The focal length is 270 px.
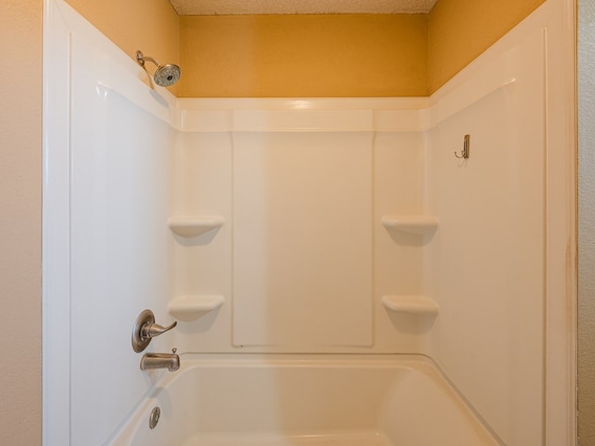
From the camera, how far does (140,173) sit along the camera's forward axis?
3.29 ft

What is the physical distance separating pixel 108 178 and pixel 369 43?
1286 mm

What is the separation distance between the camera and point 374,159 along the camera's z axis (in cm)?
132

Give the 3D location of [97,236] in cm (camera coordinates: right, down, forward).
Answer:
(-57, 4, 77)

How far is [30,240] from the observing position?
1.93ft

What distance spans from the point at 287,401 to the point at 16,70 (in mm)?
1468

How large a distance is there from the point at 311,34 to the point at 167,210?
1092mm

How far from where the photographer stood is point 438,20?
1234 mm

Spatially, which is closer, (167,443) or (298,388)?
(167,443)

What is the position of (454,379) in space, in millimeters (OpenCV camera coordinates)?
(616, 617, 1066)

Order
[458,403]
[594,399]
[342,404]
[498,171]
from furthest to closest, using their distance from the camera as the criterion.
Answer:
[342,404] > [458,403] > [498,171] > [594,399]

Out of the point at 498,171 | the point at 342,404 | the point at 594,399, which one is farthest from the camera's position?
the point at 342,404

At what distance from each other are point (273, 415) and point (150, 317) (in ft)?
2.43

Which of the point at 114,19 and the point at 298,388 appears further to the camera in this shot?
the point at 298,388

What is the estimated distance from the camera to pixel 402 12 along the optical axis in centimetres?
131

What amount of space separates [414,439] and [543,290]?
0.86 m

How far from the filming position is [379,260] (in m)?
1.33

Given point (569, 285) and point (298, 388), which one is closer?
point (569, 285)

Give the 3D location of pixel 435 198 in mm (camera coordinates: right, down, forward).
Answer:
(630, -112, 1238)

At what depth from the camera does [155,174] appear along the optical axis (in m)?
1.11

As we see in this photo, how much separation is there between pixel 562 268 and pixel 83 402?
124cm

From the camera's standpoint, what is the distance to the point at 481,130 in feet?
2.96

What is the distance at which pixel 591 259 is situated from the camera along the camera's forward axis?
599 mm
